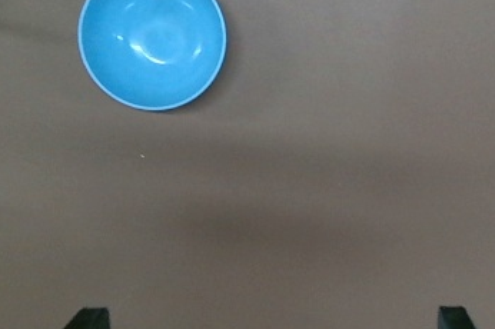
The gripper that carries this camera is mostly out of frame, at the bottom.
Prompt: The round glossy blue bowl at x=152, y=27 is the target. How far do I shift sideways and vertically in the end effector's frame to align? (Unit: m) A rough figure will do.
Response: Left 0.15 m, then up 0.11 m

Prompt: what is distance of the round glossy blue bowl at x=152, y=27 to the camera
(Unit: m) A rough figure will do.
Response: Approximately 0.54 m

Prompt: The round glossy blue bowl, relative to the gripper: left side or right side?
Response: Left

